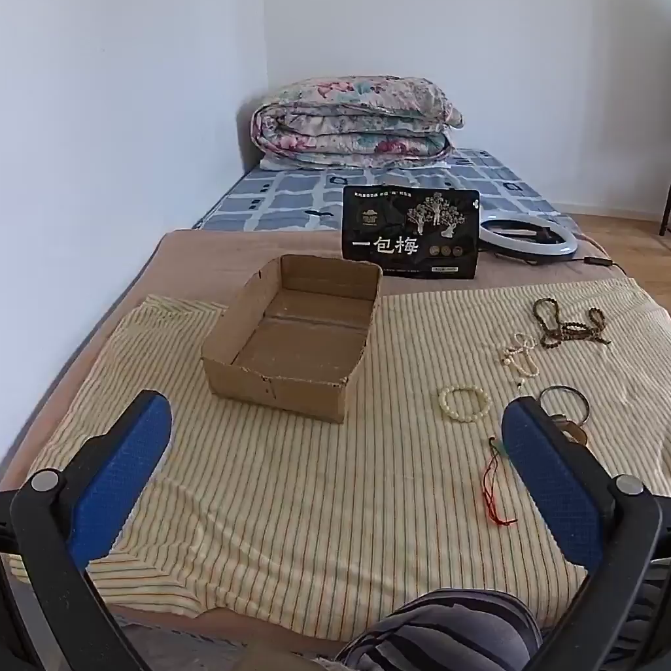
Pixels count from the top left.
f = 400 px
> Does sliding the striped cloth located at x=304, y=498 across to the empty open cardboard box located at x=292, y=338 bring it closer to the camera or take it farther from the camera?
Farther.
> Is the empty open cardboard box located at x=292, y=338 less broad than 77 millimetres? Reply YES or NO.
NO.
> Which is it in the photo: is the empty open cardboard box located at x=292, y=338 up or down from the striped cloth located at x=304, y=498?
Up.
